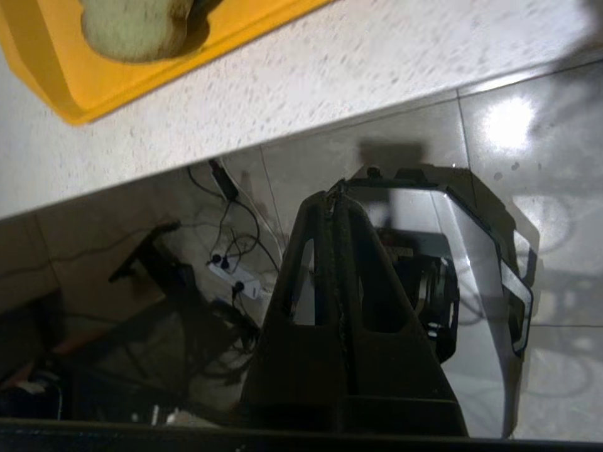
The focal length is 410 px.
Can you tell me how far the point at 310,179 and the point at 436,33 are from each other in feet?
3.270

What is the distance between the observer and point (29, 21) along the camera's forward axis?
344 mm

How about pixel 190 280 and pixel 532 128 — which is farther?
pixel 190 280

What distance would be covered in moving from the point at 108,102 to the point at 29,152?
0.154 meters

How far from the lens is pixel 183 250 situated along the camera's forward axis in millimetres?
1437

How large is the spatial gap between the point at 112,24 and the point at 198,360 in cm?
135.4

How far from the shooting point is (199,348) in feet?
4.707

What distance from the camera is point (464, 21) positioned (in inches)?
7.89

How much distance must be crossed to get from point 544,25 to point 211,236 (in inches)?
50.12

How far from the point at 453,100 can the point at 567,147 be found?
269mm

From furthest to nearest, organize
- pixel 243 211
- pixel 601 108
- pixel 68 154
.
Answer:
pixel 243 211
pixel 601 108
pixel 68 154

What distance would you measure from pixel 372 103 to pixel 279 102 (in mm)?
63

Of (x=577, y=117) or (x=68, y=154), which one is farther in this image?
(x=577, y=117)

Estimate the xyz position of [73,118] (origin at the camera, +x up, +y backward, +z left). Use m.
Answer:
(0.094, -0.349, 0.201)

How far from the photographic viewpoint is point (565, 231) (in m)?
0.941

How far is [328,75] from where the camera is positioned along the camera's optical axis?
0.792 ft

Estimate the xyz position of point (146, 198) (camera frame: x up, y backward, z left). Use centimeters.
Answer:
(10.2, -149.2, 57.8)

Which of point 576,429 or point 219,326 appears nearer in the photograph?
point 576,429

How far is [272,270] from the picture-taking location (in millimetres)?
1282

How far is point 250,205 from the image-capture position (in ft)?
4.282

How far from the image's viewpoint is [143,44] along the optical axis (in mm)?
259

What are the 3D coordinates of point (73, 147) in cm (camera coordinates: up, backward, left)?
(7.4, -37.5, 21.6)

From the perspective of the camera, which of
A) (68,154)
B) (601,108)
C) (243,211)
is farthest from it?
(243,211)
